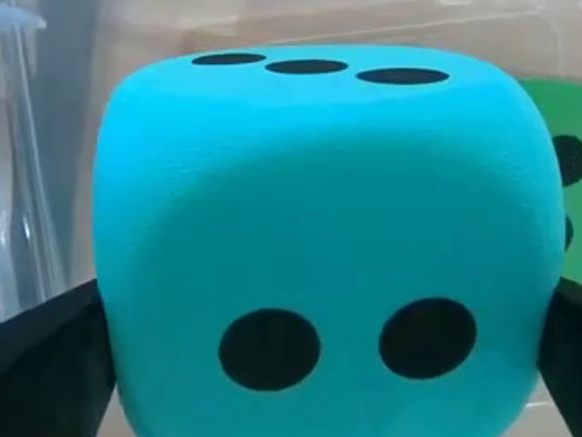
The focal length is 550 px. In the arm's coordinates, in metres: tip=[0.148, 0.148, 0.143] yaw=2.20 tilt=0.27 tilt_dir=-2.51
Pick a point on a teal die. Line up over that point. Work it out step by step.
Teal die: at (315, 259)
Spot straight below the gripper: (329, 291)
Error right in the picture: about -0.004 m
Error up in the picture: about 0.013 m
Picture right, in the arm's axes = (cos(yaw), sin(yaw)) = (cos(2.20), sin(2.20)) = (-0.589, 0.808)
Picture up, in the arm's axes = (-sin(yaw), cos(yaw)) = (-0.808, -0.589)
Move = error right * picture right + error up * picture up = -0.004 * (-0.589, 0.808) + 0.013 * (-0.808, -0.589) = (-0.008, -0.011) m
Goal = tip + move = (0.148, 0.148) + (-0.008, -0.011) = (0.140, 0.137) m
Distance to move = sqrt((-0.008)^2 + (-0.011)^2) = 0.014 m
Already lined up (within 0.02 m)? 0.014 < 0.02, so yes
